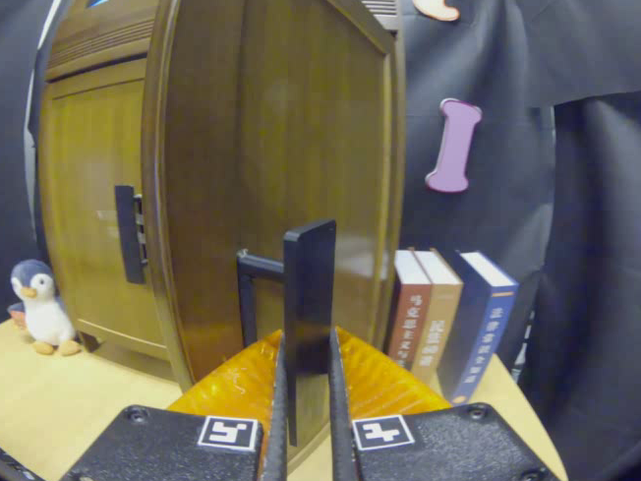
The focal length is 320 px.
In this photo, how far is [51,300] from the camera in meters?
0.465

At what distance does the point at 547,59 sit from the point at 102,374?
4.726ft

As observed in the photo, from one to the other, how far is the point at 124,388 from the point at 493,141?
3.865 ft

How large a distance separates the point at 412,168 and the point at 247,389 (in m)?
0.886

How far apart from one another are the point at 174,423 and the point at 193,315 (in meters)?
0.070

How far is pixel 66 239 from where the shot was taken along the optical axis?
1.295 feet

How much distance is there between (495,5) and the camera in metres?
0.693

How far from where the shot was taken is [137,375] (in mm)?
480

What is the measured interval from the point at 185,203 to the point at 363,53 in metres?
0.234

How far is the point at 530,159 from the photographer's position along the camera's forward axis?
85.5cm

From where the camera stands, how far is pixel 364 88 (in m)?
0.253

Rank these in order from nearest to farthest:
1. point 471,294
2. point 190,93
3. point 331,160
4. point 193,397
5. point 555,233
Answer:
1. point 193,397
2. point 190,93
3. point 331,160
4. point 471,294
5. point 555,233

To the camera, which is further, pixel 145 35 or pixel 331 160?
pixel 145 35

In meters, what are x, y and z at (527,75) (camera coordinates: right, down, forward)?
(0.716, -0.604, 0.767)

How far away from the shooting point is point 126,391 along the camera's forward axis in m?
0.428

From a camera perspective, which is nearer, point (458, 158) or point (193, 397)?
point (193, 397)

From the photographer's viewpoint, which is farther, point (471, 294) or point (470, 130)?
point (470, 130)

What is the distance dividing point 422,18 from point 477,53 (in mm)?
217

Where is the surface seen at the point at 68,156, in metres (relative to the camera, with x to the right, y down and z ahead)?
(-0.371, -0.128, 0.343)

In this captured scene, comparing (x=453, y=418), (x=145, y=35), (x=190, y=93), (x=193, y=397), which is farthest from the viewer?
(x=145, y=35)

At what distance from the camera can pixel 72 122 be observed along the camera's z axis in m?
0.326

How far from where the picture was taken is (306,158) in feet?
0.639

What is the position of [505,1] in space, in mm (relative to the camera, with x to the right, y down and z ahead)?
(707, -955, 684)
